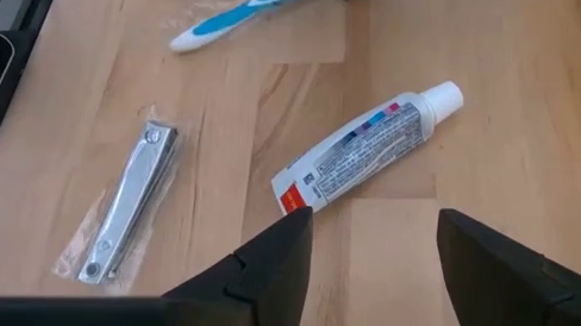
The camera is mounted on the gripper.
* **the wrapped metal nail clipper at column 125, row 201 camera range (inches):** 7.2
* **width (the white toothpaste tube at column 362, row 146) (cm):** 2.7
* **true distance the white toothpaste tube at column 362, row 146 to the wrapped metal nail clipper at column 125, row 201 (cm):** 11.6
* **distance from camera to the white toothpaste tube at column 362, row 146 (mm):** 172
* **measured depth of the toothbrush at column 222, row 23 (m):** 0.226
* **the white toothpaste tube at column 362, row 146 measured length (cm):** 10.0
